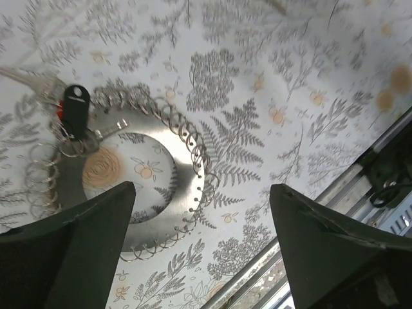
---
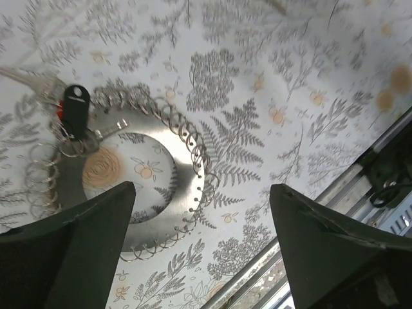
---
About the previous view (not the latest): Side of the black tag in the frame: left.
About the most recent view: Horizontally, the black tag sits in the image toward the left.
